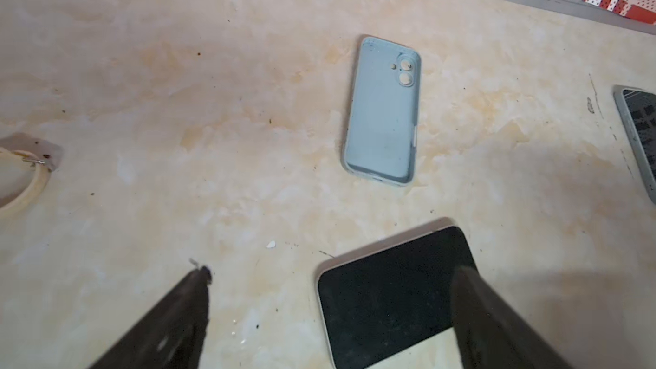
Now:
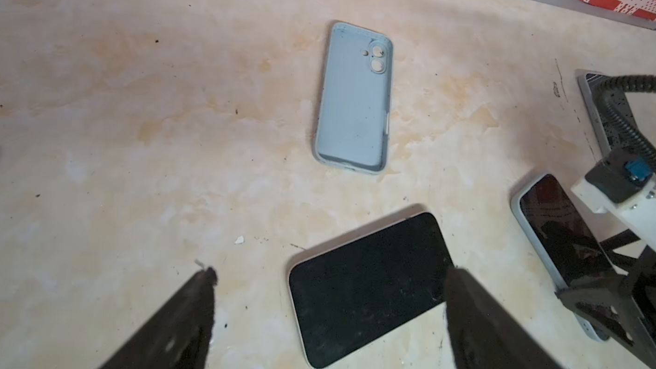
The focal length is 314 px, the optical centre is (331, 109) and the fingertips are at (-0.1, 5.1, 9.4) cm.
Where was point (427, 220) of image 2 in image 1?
[455, 234]
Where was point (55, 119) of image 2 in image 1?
[109, 124]
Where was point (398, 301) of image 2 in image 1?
[424, 314]
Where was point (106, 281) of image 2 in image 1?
[150, 276]
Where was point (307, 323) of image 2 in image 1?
[334, 330]
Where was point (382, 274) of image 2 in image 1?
[409, 286]
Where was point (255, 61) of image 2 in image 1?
[288, 73]
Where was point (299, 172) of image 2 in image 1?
[328, 181]
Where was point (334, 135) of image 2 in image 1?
[362, 146]
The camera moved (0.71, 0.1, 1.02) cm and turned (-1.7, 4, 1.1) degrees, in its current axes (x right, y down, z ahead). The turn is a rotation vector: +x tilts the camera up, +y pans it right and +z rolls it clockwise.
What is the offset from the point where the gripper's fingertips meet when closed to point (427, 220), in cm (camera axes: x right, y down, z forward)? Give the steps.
Match in image 1: (455, 234)
Lens distortion: small
Without the rotation = (455, 234) rotated by (1.7, -4, -1.1) degrees = (431, 218)
Shift in x = 431 - 427 = 4 px, too small to triangulate
Depth ~ 29.3 cm
Right of the camera ~ 9.0 cm
Down from the camera ~ 9.7 cm
Offset = (right, down, depth) - fingertips = (9.0, 9.7, 29.3) - (-0.1, 5.1, 9.4) = (9.1, 4.6, 19.9) cm
Between the fingers? no
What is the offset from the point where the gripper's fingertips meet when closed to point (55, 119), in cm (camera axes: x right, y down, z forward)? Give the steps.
Match in image 1: (109, 124)
Lens distortion: small
Without the rotation = (109, 124) rotated by (1.7, -4, -1.1) degrees = (75, 120)
Shift in x = 75 - 55 = 20 px
Pixels from centre = 75 - 331 = -256 px
Depth = (focal length * move right - pixels from centre * move ahead) / shift = (314 * 0.71 - (-256) * 1.02) / 20 = (222.94 - (-261.12)) / 20 = 484.06 / 20 = 24.2 cm
Right of the camera = (x - centre x) * depth / focal length = (55 - 331) * 24.2 / 314 = -21.3 cm
Down from the camera = (y - centre y) * depth / focal length = (119 - 109) * 24.2 / 314 = 0.8 cm
Offset = (right, down, depth) - fingertips = (-21.3, 0.8, 24.2) - (-0.1, 5.1, 9.4) = (-21.2, -4.3, 14.8) cm
Between the fingers? no
